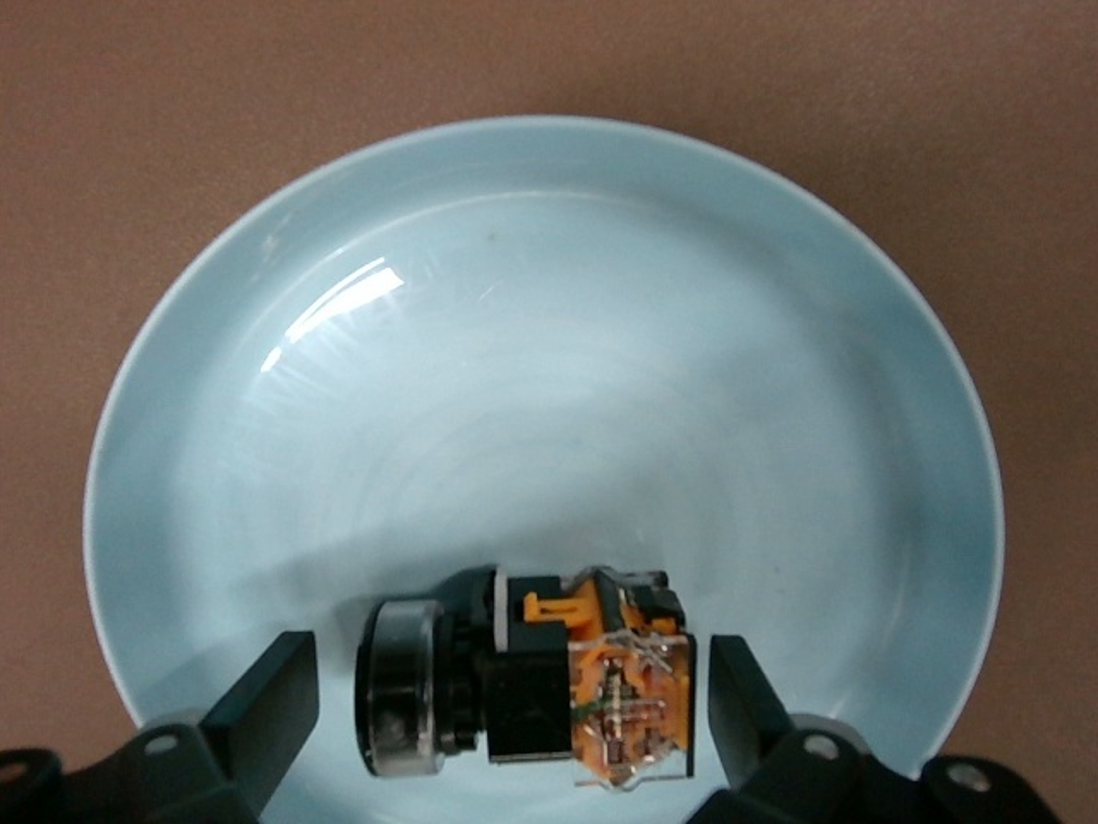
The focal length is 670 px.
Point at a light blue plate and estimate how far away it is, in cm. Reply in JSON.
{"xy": [527, 344], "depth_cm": 13.9}
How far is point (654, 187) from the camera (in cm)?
12.4
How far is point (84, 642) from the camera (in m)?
0.16
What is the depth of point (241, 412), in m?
0.14
